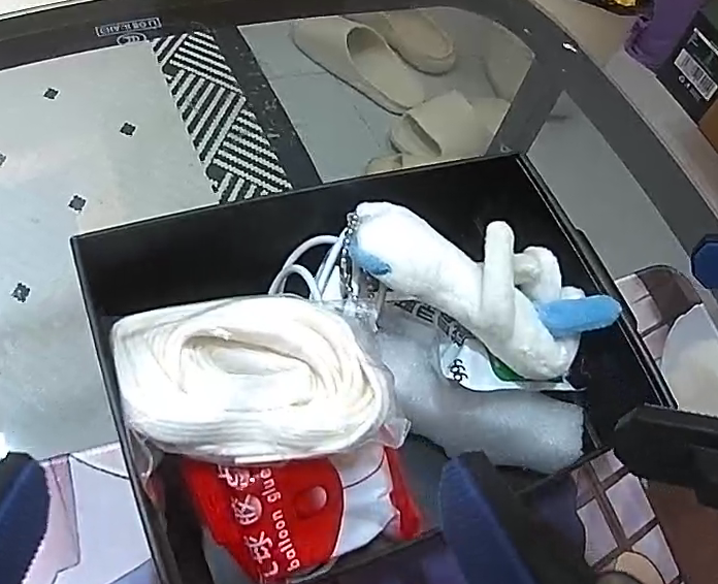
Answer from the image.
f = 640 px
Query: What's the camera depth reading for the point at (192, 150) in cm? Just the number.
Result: 82.4
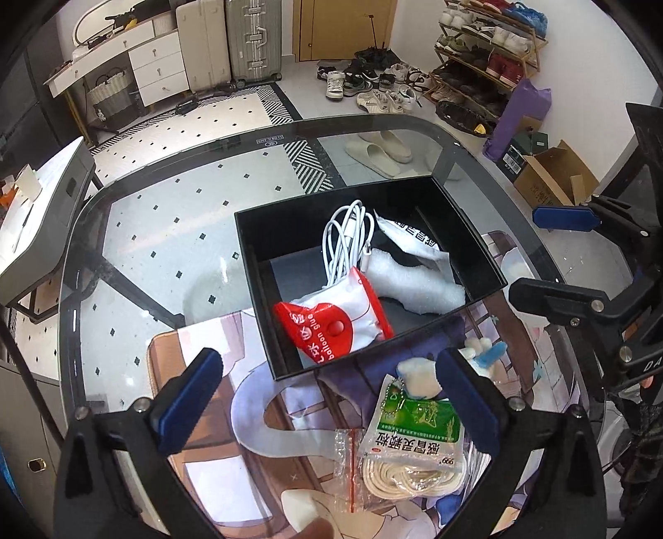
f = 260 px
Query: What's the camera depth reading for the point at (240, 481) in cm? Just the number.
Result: 13.5
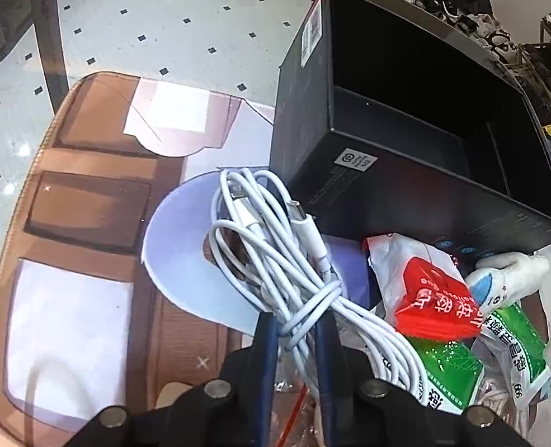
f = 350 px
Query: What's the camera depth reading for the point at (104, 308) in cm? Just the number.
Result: 12.6
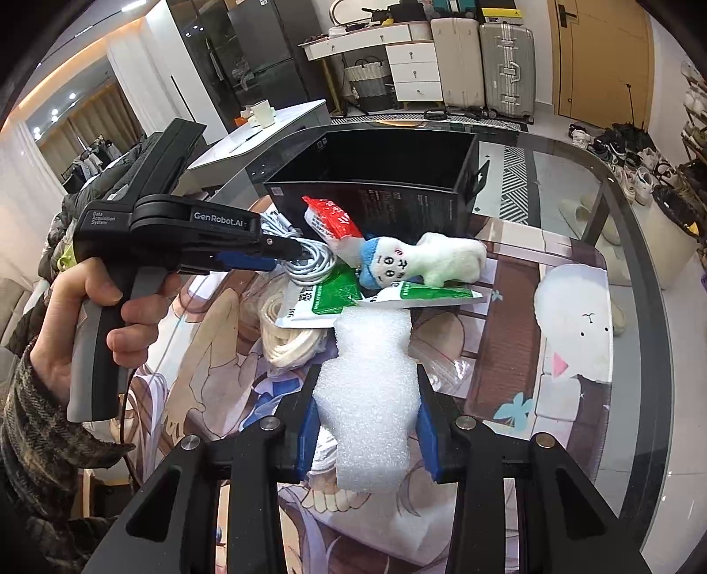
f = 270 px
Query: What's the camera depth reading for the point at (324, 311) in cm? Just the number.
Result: 18.3
